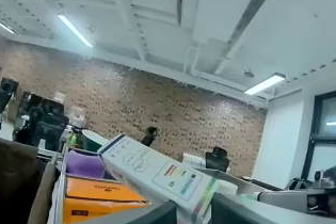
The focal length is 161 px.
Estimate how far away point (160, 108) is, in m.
3.757
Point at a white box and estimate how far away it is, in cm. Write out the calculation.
Pixel: (157, 174)
Edges: (149, 195), (172, 159)
Size in the image = sqrt((172 - 149)^2 + (195 - 159)^2) = 43 px
True size: about 3.1 cm
Distance from the camera = focal length * true size / size in the image = 161 * 3.1 / 43 = 11.6 cm
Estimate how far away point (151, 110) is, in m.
3.728
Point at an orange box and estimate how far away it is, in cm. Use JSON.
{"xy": [99, 200], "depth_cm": 23.6}
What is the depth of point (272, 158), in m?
3.329
